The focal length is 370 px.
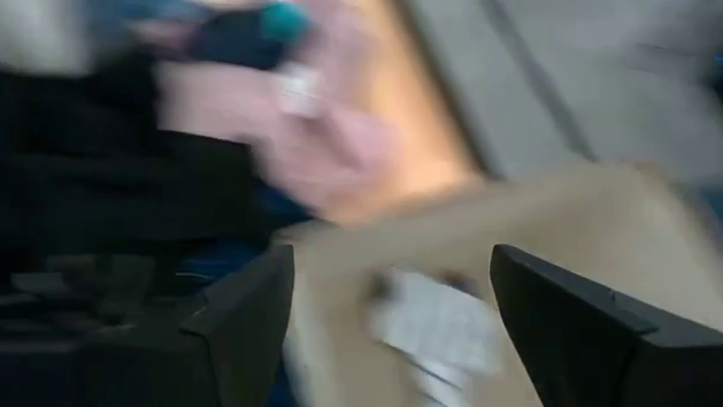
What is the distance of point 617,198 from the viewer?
319 millimetres

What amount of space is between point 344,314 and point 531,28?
2.299 meters

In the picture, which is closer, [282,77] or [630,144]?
[282,77]

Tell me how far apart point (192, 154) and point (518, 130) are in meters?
1.753

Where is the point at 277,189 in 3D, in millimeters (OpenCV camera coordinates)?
(-89, -15, 393)

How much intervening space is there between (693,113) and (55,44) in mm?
2861

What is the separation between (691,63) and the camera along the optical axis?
2.310 m

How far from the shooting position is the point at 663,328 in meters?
0.063

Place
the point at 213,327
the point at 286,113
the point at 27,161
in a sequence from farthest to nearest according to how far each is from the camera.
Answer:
the point at 286,113
the point at 27,161
the point at 213,327

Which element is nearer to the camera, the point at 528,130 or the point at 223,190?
the point at 223,190

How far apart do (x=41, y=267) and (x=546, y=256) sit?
458 mm

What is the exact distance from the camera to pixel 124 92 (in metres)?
0.373

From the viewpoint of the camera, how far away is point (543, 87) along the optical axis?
6.445ft

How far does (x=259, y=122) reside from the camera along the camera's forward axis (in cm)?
40.8

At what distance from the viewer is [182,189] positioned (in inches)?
12.07

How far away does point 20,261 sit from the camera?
0.904ft

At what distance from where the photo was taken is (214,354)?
0.061 meters

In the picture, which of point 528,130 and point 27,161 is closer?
point 27,161

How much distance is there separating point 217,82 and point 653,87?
102.14 inches

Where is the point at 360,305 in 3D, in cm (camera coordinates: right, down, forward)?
(-0.1, 10.5, 38.6)

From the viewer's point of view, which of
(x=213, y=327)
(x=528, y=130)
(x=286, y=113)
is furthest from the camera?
(x=528, y=130)

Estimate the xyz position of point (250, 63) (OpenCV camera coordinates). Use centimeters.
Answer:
(-12.5, -15.6, 41.5)

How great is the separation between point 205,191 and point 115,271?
3.51 inches
